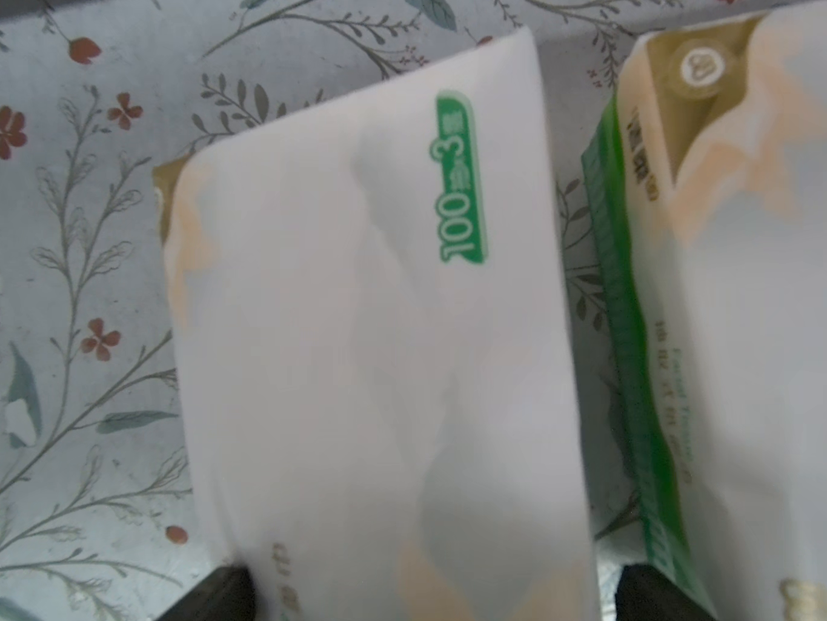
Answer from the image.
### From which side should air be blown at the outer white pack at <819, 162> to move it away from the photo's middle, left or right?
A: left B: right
A

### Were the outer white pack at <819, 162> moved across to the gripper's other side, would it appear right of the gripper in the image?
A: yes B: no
B

